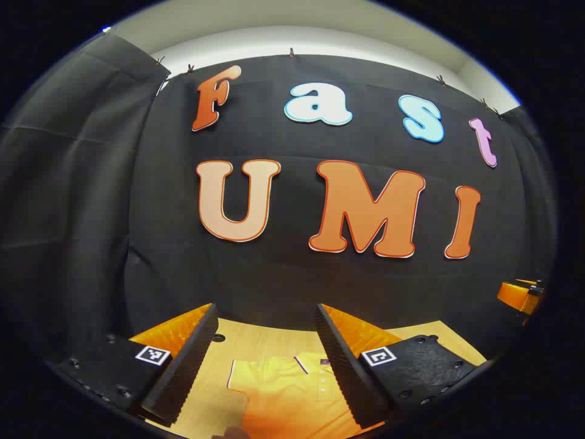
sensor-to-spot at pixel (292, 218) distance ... 604 millimeters
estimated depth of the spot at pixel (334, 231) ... 578 millimeters
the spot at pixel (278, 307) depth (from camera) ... 632 millimeters
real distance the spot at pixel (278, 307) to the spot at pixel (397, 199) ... 568 millimeters
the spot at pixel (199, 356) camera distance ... 81 millimeters
